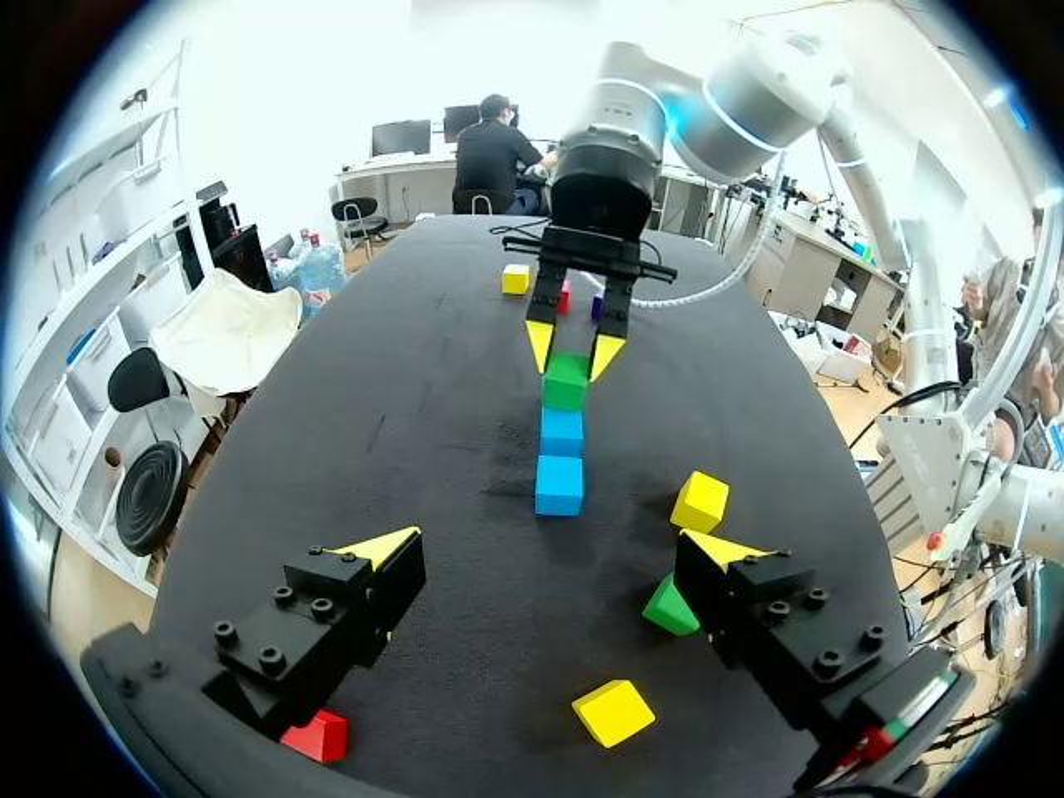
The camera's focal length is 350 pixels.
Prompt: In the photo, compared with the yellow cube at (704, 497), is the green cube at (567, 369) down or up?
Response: up

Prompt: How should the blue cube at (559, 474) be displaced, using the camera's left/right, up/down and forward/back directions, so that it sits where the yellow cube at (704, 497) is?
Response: right 9.9 centimetres / down 1.8 centimetres / back 0.8 centimetres

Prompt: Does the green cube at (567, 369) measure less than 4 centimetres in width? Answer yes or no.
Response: yes

